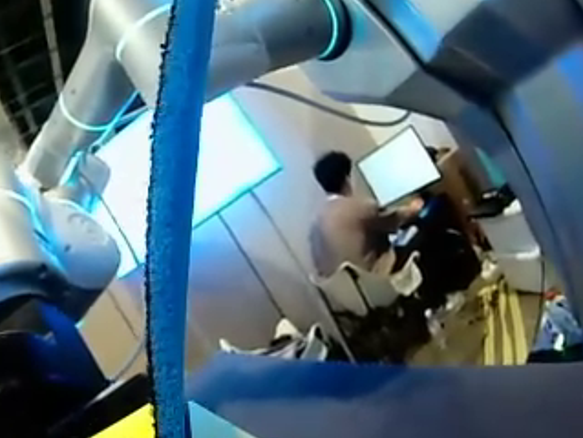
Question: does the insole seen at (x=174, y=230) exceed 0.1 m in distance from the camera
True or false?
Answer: False

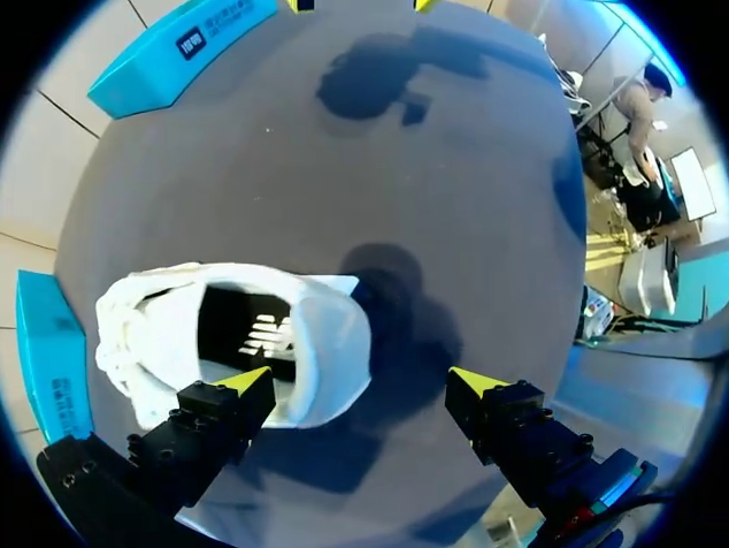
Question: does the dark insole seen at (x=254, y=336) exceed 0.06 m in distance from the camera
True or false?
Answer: True

